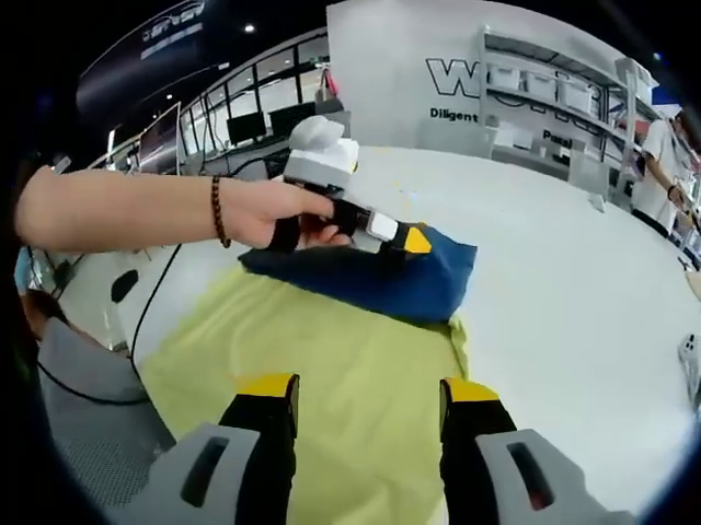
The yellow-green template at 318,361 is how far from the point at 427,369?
102 millimetres

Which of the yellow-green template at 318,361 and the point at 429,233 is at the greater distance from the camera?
The point at 429,233

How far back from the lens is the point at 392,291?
263 millimetres

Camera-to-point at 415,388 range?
176 millimetres

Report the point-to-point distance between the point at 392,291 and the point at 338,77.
2908 millimetres

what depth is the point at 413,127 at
2214 millimetres

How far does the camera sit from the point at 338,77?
1971 millimetres

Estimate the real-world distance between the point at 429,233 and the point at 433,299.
141 millimetres

